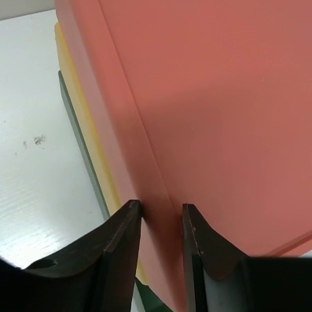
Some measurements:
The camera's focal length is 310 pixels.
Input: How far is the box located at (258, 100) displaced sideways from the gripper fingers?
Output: 0.05 m to the right.
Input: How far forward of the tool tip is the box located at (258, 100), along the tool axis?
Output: About 0.06 m.
